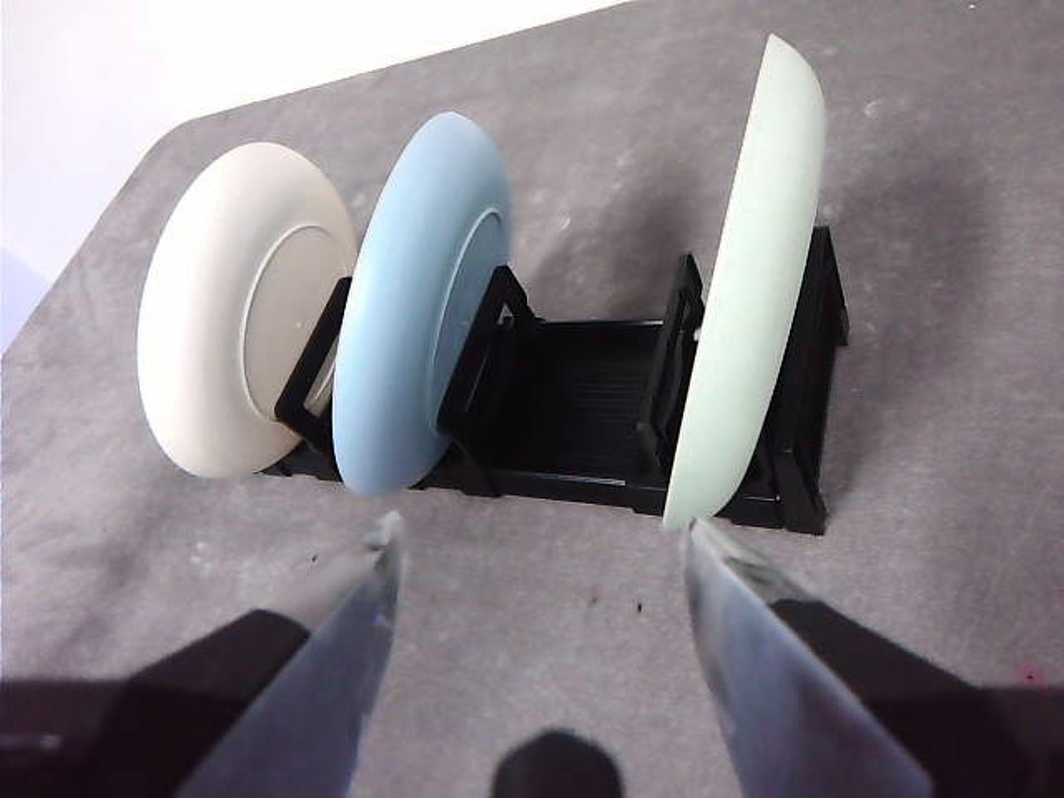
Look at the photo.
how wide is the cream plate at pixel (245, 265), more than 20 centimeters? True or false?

False.

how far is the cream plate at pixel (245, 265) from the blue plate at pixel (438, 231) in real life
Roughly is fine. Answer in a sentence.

It's about 15 centimeters.

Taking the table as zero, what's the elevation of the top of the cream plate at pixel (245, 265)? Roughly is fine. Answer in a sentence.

Its top is 18 centimeters up.

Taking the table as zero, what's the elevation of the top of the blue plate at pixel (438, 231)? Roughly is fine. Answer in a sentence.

It reaches 19 centimeters.

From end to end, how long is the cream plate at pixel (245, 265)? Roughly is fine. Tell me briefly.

19 centimeters or so.

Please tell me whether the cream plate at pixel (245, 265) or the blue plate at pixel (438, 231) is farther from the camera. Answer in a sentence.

The cream plate is the farther one.

